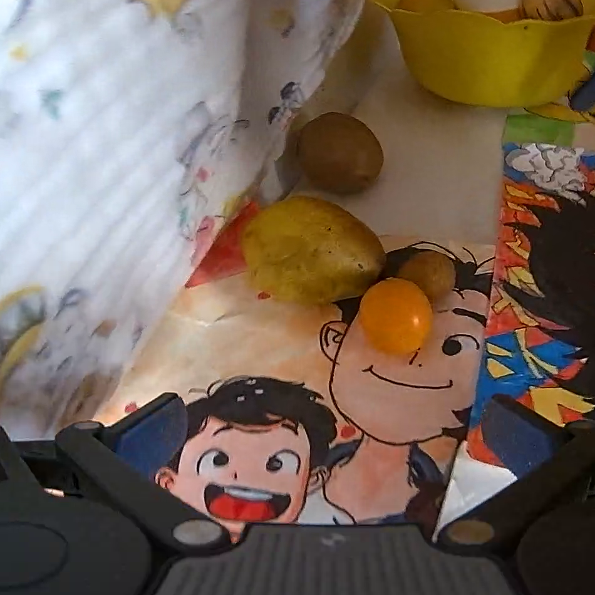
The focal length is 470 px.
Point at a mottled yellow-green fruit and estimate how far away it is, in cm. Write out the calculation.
Position in the image: (307, 250)
Edges: (247, 264), (374, 235)
Size in the image = sqrt((374 - 247)**2 + (264 - 235)**2) = 130 px
Real size ~ 6.3 cm
Distance = focal length * real size / size in the image = 470 * 6.3 / 130 = 22.8 cm
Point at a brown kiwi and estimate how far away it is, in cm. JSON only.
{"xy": [338, 148], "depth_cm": 28.9}
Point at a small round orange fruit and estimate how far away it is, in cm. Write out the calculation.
Position in the image: (394, 315)
Edges: (388, 353), (402, 279)
Size in the image = sqrt((402 - 388)**2 + (353 - 279)**2) = 75 px
Real size ~ 3.3 cm
Distance = focal length * real size / size in the image = 470 * 3.3 / 75 = 20.7 cm
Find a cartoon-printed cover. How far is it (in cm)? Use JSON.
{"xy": [582, 337], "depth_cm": 20.0}
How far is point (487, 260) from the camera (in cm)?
24.5
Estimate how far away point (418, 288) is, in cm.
20.9
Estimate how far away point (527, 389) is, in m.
0.184
